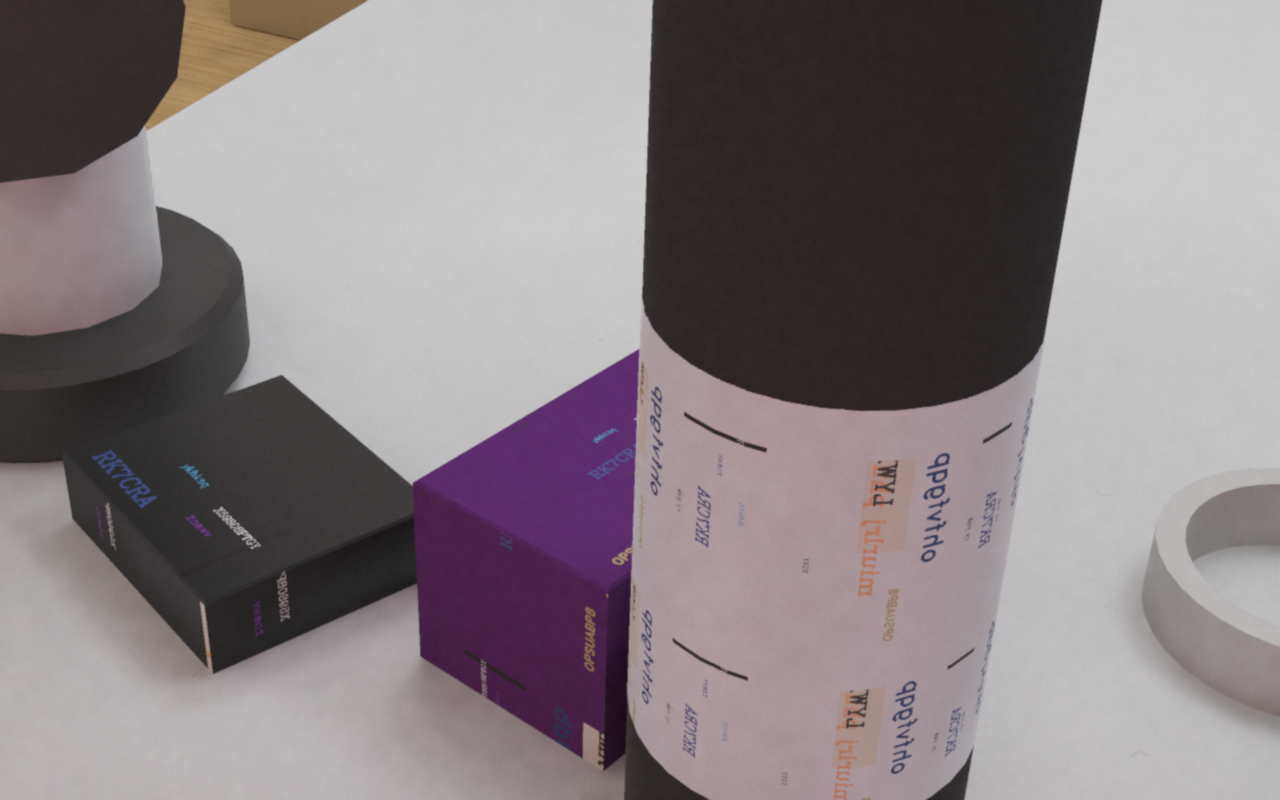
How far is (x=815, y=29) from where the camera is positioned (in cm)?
33.1

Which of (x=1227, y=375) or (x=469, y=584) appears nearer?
(x=469, y=584)

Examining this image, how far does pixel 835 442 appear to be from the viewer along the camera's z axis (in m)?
0.375

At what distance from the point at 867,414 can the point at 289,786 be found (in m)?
0.210

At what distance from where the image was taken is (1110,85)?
90.7 centimetres

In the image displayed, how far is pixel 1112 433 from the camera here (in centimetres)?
64.9

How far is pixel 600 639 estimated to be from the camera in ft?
1.567

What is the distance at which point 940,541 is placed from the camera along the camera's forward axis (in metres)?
0.395

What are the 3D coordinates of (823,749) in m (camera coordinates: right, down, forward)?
(0.041, 0.079, 0.420)

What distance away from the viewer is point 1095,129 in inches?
33.99

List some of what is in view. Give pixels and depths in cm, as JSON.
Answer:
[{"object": "box", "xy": [246, 519], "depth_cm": 54.8}]

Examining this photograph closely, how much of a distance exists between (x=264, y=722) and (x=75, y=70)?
0.203m

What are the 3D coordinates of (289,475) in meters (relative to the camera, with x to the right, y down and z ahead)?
(-0.107, 0.023, 0.567)

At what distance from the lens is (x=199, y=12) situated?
2591mm

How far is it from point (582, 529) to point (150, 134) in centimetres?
42.4

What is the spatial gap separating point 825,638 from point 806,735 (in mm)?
29

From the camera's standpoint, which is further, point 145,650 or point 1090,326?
point 1090,326

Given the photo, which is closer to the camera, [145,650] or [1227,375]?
[145,650]
